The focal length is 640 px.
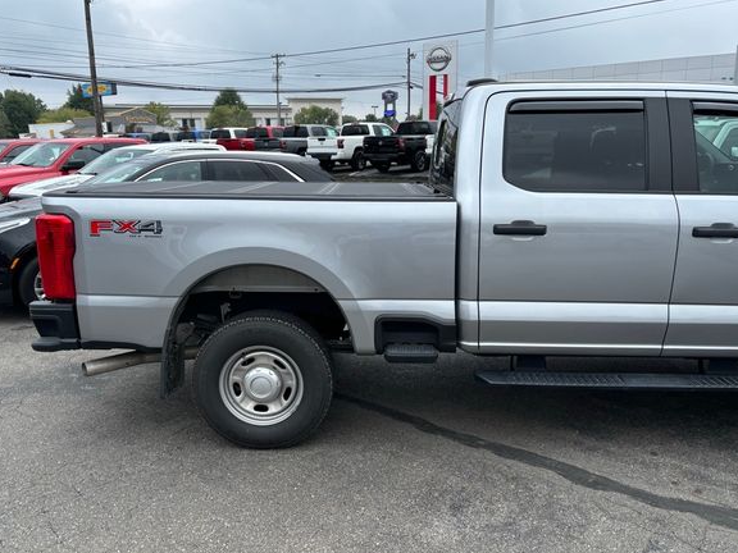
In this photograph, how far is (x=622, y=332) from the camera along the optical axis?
11.8 feet

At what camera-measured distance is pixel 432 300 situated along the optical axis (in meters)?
3.60

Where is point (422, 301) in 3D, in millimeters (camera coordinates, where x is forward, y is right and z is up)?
(3608, 298, -140)

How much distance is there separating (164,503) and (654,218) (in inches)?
117

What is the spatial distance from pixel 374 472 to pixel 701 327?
1.99m

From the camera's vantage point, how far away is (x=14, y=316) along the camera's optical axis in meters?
6.98

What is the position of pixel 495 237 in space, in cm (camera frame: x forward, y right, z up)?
(351, 69, 21)

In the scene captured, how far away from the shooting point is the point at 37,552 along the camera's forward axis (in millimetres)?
2846

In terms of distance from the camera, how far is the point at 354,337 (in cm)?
369

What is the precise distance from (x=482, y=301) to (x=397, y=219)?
2.17 feet

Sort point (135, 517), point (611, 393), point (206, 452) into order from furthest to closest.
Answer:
point (611, 393) > point (206, 452) > point (135, 517)

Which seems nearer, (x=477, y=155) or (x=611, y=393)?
(x=477, y=155)

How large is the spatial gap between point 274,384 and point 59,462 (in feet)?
4.36

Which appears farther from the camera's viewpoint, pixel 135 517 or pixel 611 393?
pixel 611 393

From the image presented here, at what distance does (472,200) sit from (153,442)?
7.98 ft

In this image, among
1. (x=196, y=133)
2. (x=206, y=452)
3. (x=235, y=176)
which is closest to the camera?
(x=206, y=452)

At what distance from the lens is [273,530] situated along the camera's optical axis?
303 centimetres

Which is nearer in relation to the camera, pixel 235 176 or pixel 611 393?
pixel 611 393

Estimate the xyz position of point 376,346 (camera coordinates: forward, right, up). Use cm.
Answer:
(369, 4, -40)

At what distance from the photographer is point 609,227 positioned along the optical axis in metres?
3.47

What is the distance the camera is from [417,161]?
1023 inches

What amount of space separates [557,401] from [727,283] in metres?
1.49

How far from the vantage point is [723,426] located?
13.7ft
